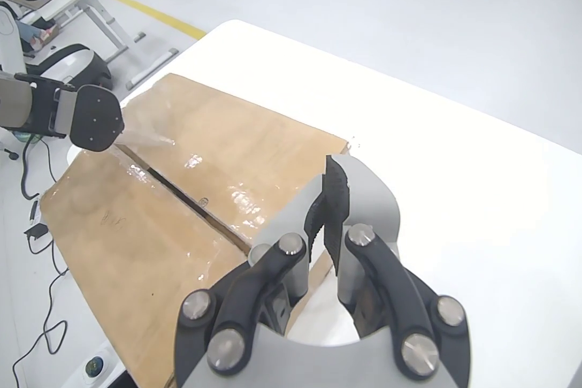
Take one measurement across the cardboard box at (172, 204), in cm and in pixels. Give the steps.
Physical size: about 24.0 cm
Edges: (94, 315), (245, 101)
Size in pixels = sqrt((245 - 94)^2 + (315 - 101)^2) = 262 px
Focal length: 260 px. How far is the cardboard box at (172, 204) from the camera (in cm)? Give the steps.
Distance from the camera = focal length * physical size / size in pixels = 260 * 24.0 / 262 = 23.8 cm
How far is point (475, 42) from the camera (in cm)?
131.5
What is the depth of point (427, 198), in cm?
35.0
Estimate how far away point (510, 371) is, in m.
0.24
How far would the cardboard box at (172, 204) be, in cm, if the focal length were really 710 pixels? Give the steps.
Distance from the camera = focal length * physical size / size in pixels = 710 * 24.0 / 262 = 65.0 cm
